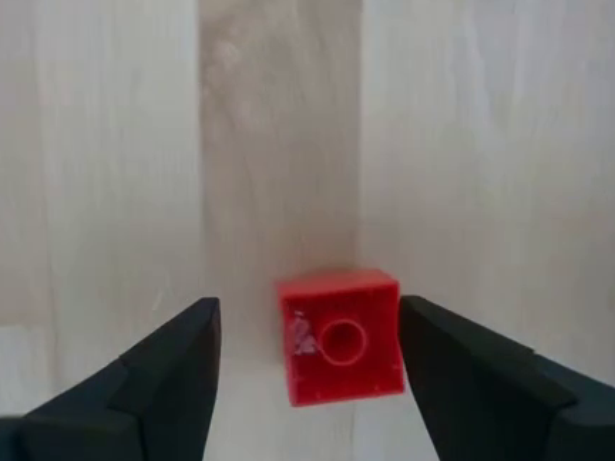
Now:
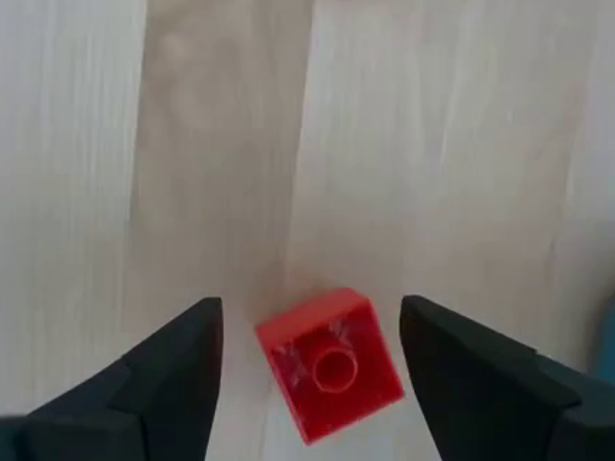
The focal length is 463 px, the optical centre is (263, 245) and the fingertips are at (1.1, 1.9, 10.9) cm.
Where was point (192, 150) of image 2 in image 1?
[255, 149]
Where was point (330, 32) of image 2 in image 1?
[382, 16]
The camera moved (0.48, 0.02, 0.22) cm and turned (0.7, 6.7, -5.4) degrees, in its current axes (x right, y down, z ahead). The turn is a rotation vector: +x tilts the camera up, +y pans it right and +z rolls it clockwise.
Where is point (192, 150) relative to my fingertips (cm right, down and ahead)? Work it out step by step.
Same point in image 1: (255, 149)
Lens distortion: small
Corrected for the turn = (255, 149) rotated by (-0.7, -6.7, 5.4) degrees = (210, 151)
Parallax in x = 210 - 192 = 18 px
Pixels from centre = 210 - 263 = -53 px
Depth = (focal length * move right - pixels from centre * move ahead) / parallax = (463 * 0.48 - (-53) * 0.22) / 18 = (222.24 - (-11.66)) / 18 = 233.9 / 18 = 13.0 cm
Right of the camera = (x - centre x) * depth / focal length = (192 - 263) * 13.0 / 463 = -2.0 cm
Down from the camera = (y - centre y) * depth / focal length = (150 - 245) * 13.0 / 463 = -2.7 cm
Offset = (right, down, depth) - fingertips = (-2.0, -2.7, 13.0) - (1.1, 1.9, 10.9) = (-3.1, -4.6, 2.1) cm
Between the fingers? no
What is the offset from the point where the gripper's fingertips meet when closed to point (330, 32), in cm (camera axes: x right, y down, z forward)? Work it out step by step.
Same point in image 1: (382, 16)
Lens distortion: small
Corrected for the turn = (382, 16) rotated by (-0.7, -6.7, 5.4) degrees = (345, 38)
Parallax in x = 345 - 330 = 15 px
Pixels from centre = 345 - 263 = 82 px
Depth = (focal length * move right - pixels from centre * move ahead) / parallax = (463 * 0.48 - 82 * 0.22) / 15 = (222.24 - 18.04) / 15 = 204.2 / 15 = 13.6 cm
Right of the camera = (x - centre x) * depth / focal length = (330 - 263) * 13.6 / 463 = 2.0 cm
Down from the camera = (y - centre y) * depth / focal length = (32 - 245) * 13.6 / 463 = -6.3 cm
Offset = (right, down, depth) - fingertips = (2.0, -6.3, 13.6) - (1.1, 1.9, 10.9) = (0.9, -8.2, 2.7) cm
Between the fingers? no
